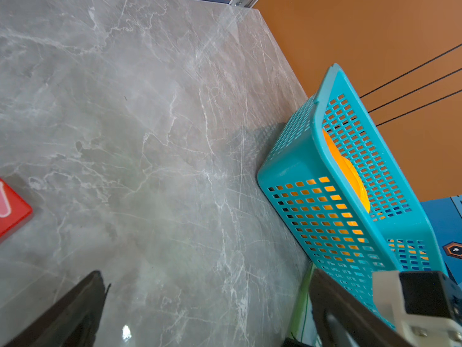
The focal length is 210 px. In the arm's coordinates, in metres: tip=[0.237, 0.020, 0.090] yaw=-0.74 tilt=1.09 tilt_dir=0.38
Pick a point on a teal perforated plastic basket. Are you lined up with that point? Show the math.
Teal perforated plastic basket: at (354, 241)
Spot straight below the gripper: (137, 277)
Offset right in the picture ≈ 0.195 m
Offset up in the picture ≈ 0.029 m
Picture right, in the arm's axes = (cos(yaw), sin(yaw)) = (cos(-0.74), sin(-0.74)) = (0.738, -0.674)
Picture up, in the arm's axes = (-sin(yaw), cos(yaw)) = (0.674, 0.738)
Move = offset right × picture right + offset up × picture up = 0.195 × (0.738, -0.674) + 0.029 × (0.674, 0.738) = (0.163, -0.110) m
New position = tip + move = (0.237, 0.020) + (0.163, -0.110) = (0.400, -0.090) m
Length of the move = √(0.163² + (-0.110)²) = 0.197 m
Lined up (within 0.02 m)? 0.197 ≥ 0.02, so no
